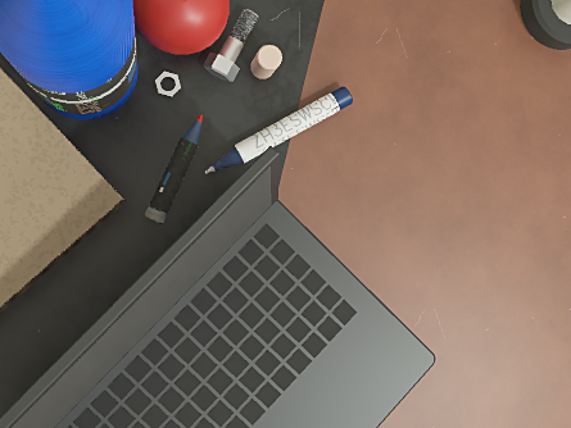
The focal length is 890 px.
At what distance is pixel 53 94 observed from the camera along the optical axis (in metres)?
0.614

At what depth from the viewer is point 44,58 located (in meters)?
0.512

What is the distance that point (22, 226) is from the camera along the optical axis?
0.667m

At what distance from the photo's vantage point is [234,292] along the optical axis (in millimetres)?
759

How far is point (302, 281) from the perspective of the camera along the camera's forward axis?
76.8 centimetres

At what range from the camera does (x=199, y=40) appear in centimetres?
71.5

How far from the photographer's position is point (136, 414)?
2.451 ft

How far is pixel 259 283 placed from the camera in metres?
0.762

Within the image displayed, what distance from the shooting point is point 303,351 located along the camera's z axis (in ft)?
2.520
